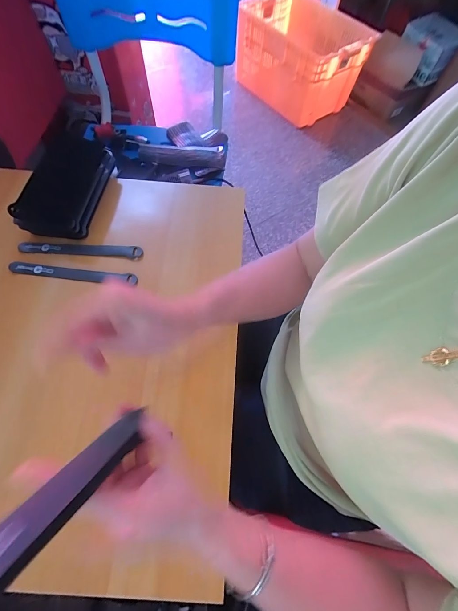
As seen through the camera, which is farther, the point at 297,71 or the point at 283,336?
the point at 297,71

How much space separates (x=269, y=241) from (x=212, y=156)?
1.760 ft

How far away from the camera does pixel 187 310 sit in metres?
0.277

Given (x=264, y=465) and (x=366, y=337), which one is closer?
(x=366, y=337)

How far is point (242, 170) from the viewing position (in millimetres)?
1490

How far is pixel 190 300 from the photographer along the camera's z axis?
0.953 ft

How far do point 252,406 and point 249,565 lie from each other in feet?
0.831

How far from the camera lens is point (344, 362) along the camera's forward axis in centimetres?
22.6

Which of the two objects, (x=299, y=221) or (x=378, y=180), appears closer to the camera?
(x=378, y=180)

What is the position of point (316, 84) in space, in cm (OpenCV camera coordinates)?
(66.3, -167.1, 206.7)

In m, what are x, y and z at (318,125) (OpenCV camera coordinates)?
(0.714, -1.433, 2.172)

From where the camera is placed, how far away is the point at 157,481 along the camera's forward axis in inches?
8.38

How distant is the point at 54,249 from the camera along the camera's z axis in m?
0.463

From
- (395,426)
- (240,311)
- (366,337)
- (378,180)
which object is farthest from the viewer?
(240,311)

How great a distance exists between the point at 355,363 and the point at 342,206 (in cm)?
16.7

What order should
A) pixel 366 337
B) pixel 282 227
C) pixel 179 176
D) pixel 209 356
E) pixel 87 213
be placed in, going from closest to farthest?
pixel 366 337 → pixel 209 356 → pixel 87 213 → pixel 179 176 → pixel 282 227

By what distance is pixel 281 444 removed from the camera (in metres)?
0.389

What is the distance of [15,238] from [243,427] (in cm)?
51.5

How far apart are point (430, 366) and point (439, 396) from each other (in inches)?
0.88

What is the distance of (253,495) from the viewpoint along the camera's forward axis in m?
0.393

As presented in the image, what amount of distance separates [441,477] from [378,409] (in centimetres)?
4.8

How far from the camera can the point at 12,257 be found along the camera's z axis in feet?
1.546

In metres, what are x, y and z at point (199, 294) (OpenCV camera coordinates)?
(-0.033, -0.012, 0.306)
